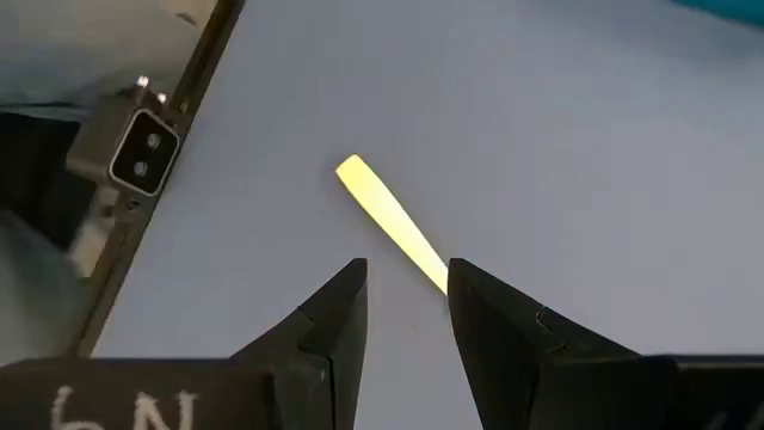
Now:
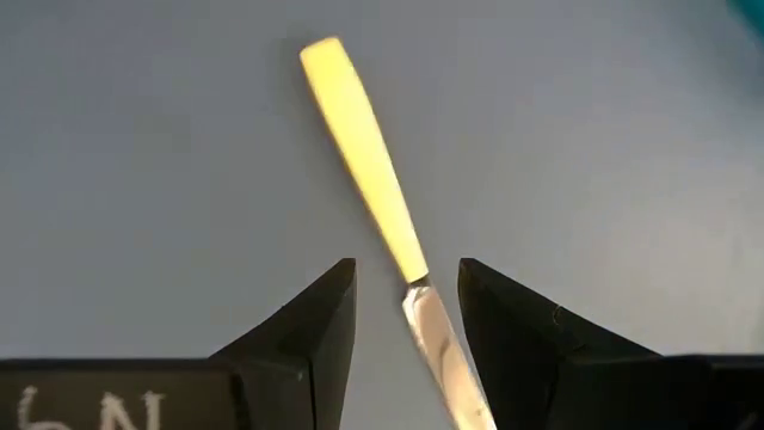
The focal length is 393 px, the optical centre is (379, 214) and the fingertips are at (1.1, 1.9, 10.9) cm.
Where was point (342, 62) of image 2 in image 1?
[363, 168]
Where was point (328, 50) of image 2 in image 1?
[352, 163]
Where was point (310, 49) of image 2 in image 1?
[342, 165]
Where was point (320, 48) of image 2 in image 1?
[347, 162]
